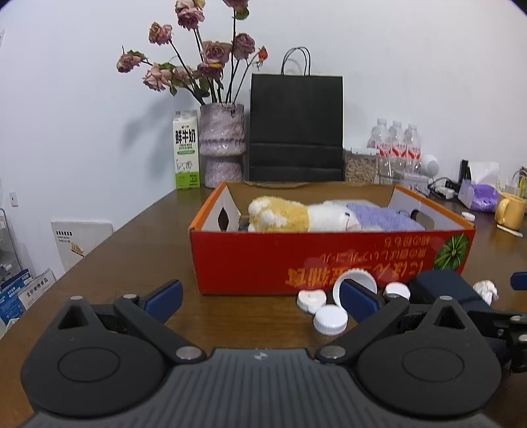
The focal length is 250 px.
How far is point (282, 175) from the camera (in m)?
0.664
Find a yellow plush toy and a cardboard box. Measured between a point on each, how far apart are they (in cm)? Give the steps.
Yellow plush toy: pixel (271, 213), depth ≈ 25.8 cm
Cardboard box: pixel (233, 262), depth ≈ 22.1 cm
Offset across the image ≈ 5.8 cm
Depth offset = 25.8 - 22.1 = 3.7 cm
Straight-line distance = √(offset across the image² + depth offset²) = √(5.8² + 3.7²) = 6.9 cm
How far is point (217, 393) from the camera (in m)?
0.044
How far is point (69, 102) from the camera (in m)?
0.698
